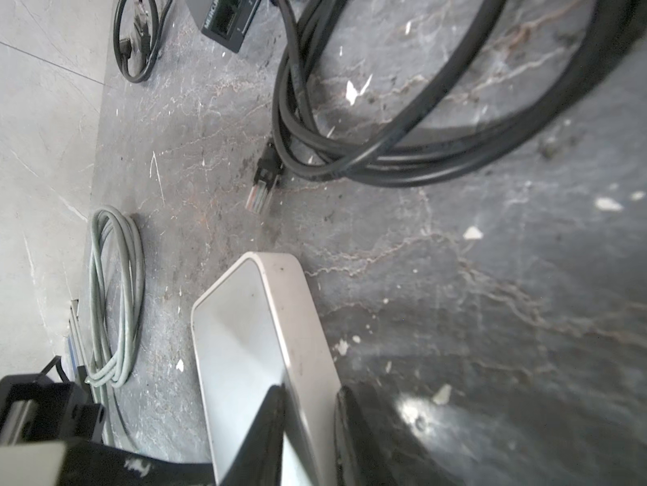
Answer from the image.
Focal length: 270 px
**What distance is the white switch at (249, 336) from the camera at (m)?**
0.104 m

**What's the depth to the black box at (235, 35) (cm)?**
16.1 cm

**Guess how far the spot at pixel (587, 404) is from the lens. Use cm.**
6.3 cm

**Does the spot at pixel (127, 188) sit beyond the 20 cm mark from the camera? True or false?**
True

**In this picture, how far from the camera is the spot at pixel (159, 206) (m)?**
0.247 m

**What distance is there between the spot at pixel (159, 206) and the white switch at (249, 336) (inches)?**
7.9 in

